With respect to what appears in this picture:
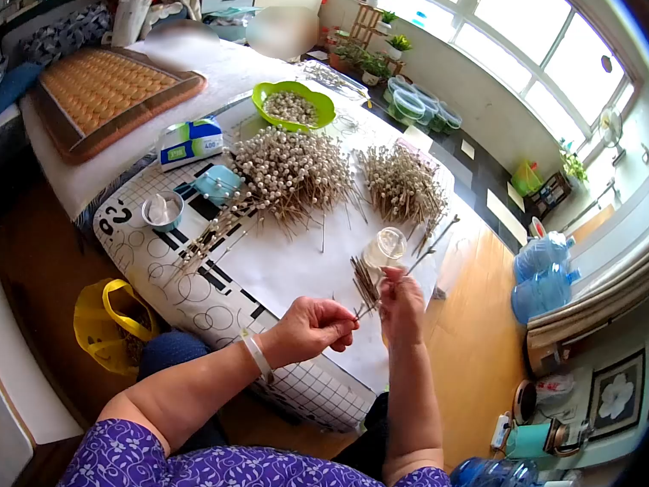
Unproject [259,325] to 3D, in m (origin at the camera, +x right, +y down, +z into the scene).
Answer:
(-0.105, 0.135, 0.408)

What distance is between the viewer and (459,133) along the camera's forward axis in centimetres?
215.5

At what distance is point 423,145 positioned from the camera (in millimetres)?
1762

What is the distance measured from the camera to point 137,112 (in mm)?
494

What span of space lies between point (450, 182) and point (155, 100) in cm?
97.7

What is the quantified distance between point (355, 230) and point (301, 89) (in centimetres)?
48.9

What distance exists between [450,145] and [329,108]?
1.732 m

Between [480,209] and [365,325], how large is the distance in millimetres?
1644

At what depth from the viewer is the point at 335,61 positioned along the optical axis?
1810mm

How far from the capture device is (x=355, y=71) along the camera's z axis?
195.5 cm

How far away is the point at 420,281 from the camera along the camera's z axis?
56.8 centimetres

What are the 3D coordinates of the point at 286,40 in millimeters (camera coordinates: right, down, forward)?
(-223, -1531, 1535)

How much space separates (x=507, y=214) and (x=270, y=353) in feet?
7.151

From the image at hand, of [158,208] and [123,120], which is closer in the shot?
[158,208]

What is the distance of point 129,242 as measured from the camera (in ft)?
1.288

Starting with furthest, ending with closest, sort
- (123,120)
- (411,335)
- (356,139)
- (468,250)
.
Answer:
(468,250) → (356,139) → (123,120) → (411,335)

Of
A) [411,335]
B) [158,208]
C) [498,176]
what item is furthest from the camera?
[498,176]

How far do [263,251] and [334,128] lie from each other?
46.2 cm

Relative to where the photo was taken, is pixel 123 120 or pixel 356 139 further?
pixel 356 139

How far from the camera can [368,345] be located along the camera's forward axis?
457 mm

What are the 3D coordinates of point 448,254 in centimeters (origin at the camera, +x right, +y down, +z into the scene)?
(48.6, 4.1, 94.1)

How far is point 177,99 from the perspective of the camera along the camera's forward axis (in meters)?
0.573

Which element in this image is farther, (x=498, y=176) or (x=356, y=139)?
(x=498, y=176)
